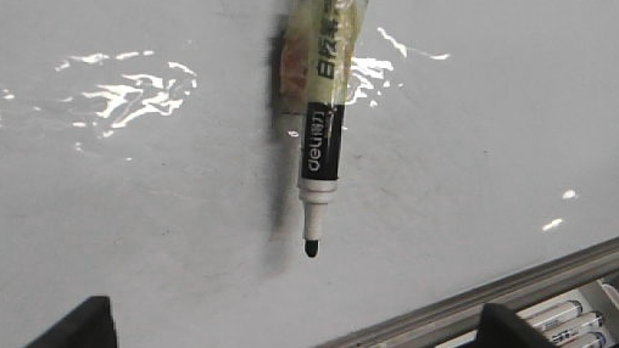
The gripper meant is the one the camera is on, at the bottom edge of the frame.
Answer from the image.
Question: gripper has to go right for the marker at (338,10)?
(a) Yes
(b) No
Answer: (a) Yes

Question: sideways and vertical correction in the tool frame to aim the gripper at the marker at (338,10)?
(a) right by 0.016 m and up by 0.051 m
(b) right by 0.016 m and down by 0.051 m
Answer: (a) right by 0.016 m and up by 0.051 m

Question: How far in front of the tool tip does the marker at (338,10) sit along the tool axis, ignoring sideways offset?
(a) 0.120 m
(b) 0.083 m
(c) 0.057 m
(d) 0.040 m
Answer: (a) 0.120 m

